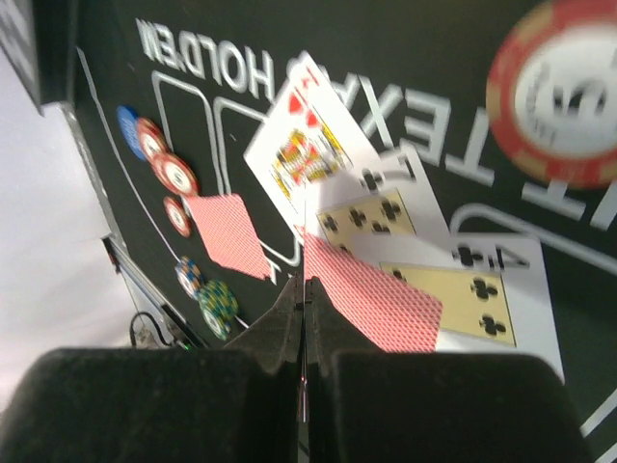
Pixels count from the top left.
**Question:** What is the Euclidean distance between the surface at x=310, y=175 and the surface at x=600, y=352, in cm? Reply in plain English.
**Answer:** The straight-line distance between the surface at x=310, y=175 and the surface at x=600, y=352 is 13.6cm.

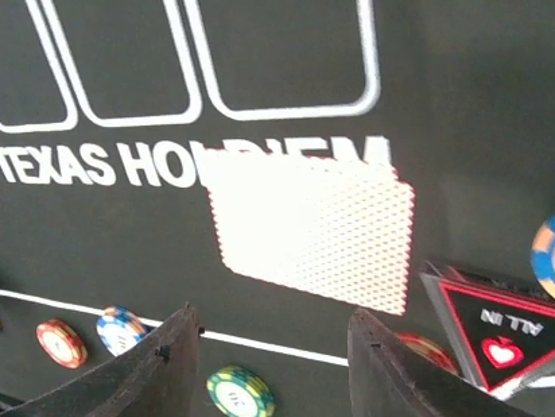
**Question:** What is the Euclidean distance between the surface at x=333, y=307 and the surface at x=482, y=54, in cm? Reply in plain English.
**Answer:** The straight-line distance between the surface at x=333, y=307 and the surface at x=482, y=54 is 12.7cm.

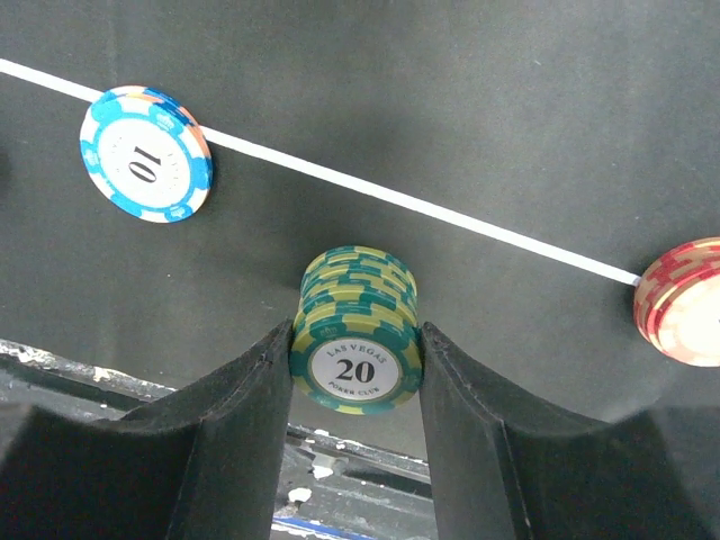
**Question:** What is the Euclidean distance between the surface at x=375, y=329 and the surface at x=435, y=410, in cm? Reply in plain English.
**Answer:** The straight-line distance between the surface at x=375, y=329 and the surface at x=435, y=410 is 2.7cm.

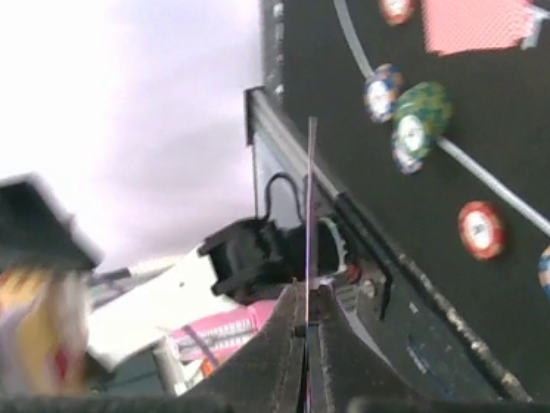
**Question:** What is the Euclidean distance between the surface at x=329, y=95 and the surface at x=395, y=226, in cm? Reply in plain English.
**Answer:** The straight-line distance between the surface at x=329, y=95 and the surface at x=395, y=226 is 16.1cm.

